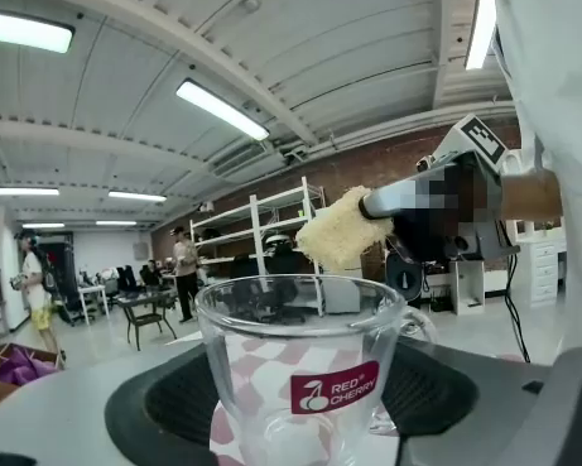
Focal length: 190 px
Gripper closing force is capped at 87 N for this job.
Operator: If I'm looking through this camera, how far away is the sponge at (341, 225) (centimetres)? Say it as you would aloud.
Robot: sixteen centimetres
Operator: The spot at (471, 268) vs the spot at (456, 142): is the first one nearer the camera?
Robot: no
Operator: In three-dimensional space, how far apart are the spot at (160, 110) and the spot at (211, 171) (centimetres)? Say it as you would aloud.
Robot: one hundred sixty-one centimetres
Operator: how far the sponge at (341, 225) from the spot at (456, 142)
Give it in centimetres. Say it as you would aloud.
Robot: sixteen centimetres
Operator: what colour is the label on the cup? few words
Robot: Dark red with white print
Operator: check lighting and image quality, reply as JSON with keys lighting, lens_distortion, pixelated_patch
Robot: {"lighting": "bright overhead indoor lights", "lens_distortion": "wide-angle, strong", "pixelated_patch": true}
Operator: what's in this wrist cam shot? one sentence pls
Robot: A clear glass cup with a Red Cherry label is up close in front of the gripper, with a sponge-tipped tool held above it and a workshop-like room with shelves, tables and people behind.
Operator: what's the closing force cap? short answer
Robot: 87 N
